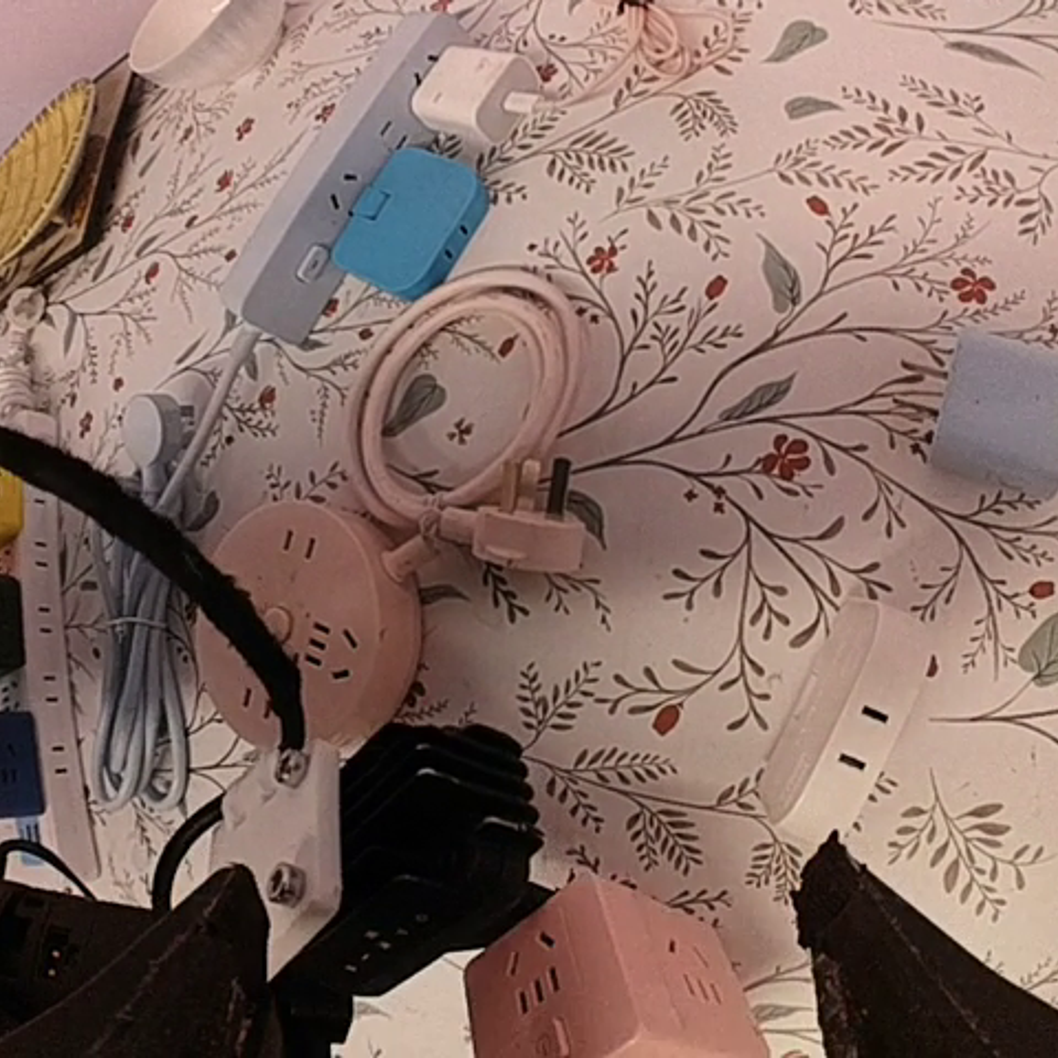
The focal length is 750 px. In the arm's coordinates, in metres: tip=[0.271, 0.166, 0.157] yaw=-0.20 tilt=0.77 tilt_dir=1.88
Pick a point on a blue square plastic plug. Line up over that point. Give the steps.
Blue square plastic plug: at (424, 208)
Spot straight below the gripper: (734, 774)
Offset right in the image: about -0.105 m
Offset up in the image: about 0.227 m
Image right, in the arm's axes = (cos(yaw), sin(yaw)) = (cos(-0.20), sin(-0.20)) = (0.980, -0.199)
Image up, in the arm's axes = (-sin(yaw), cos(yaw)) = (0.199, 0.980)
Move = offset right * image right + offset up * image up = -0.105 * (0.980, -0.199) + 0.227 * (0.199, 0.980) = (-0.058, 0.243) m
New position = tip + move = (0.271, 0.166) + (-0.058, 0.243) = (0.213, 0.409) m
Distance to move = sqrt((-0.058)^2 + 0.243^2) = 0.250 m
Already lined up (within 0.02 m)? 0.250 >= 0.02, so no
